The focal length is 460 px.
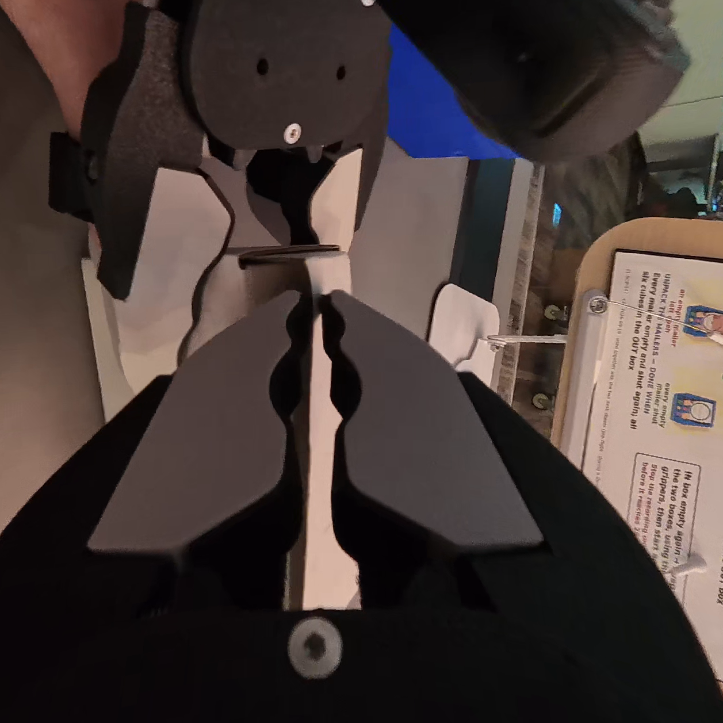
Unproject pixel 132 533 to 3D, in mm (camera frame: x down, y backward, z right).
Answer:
(24, -66, -33)

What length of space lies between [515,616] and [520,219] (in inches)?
23.99

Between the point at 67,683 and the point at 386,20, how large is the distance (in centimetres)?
16.2

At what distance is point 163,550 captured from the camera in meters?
0.064

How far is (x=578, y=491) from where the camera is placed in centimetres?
7.7

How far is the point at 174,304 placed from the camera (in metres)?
0.137

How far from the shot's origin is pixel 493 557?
0.068m

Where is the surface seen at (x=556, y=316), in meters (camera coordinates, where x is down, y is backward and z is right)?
(-0.321, -3.146, 1.255)

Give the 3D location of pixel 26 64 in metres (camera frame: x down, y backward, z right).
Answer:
(-0.117, -0.162, -0.132)

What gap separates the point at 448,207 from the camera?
44.7 centimetres

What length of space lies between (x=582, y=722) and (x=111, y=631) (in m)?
0.049

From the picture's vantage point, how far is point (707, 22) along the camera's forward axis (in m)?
3.297

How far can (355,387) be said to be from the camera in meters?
0.097

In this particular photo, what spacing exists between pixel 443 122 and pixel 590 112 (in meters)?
0.276

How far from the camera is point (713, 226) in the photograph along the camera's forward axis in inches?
13.98

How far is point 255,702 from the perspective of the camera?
1.90 inches
